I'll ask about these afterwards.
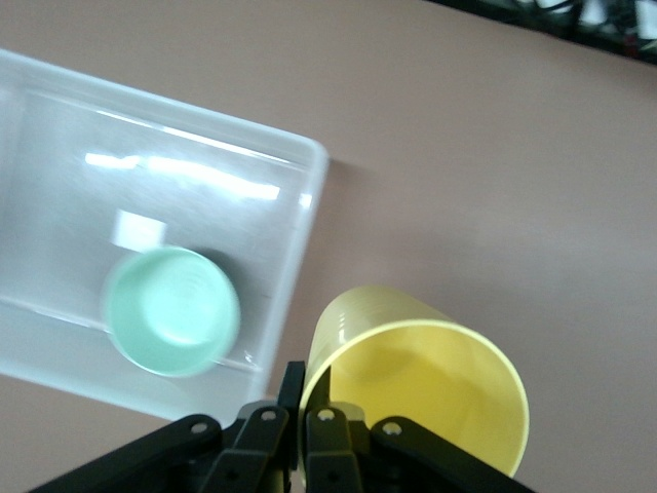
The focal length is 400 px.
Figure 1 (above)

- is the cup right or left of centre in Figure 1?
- left
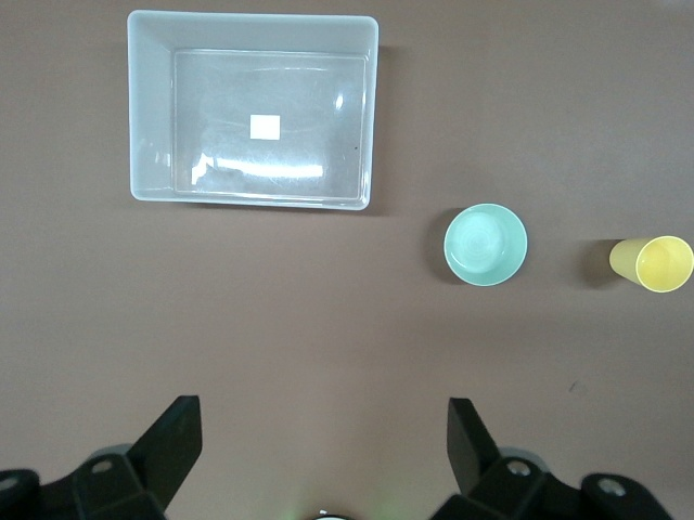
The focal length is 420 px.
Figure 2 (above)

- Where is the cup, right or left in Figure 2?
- right
